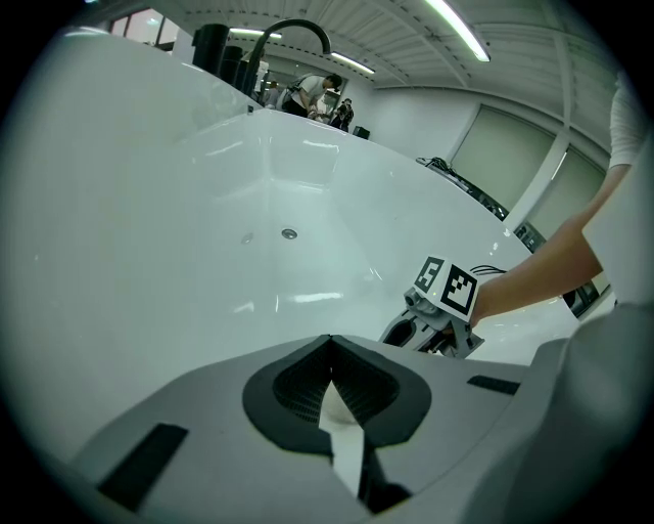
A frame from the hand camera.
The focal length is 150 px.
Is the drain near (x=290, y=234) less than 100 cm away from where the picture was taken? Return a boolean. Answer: True
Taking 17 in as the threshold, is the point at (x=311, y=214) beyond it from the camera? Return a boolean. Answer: True
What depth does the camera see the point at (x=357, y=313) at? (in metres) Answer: The point at (x=357, y=313) sits about 0.479 m away.
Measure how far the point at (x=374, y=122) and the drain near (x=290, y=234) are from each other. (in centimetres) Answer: Somewhere around 543.2 cm.
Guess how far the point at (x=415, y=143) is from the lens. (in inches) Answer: Its depth is about 108.5 in.
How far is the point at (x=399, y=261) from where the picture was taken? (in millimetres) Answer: 565 mm from the camera.
